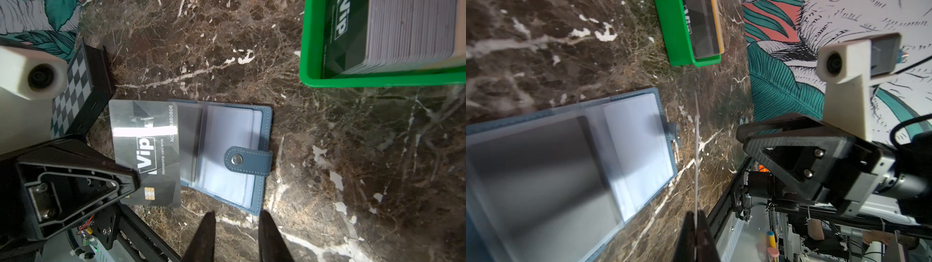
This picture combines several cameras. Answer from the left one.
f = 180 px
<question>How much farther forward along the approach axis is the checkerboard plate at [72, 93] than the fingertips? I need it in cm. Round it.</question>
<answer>29 cm</answer>
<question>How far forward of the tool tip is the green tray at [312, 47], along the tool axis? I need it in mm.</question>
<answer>79 mm</answer>
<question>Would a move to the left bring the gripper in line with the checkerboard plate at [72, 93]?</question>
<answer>yes</answer>
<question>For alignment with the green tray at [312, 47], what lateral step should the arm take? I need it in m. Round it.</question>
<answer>right by 0.06 m</answer>
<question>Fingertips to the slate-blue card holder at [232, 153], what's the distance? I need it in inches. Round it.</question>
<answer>3 in</answer>
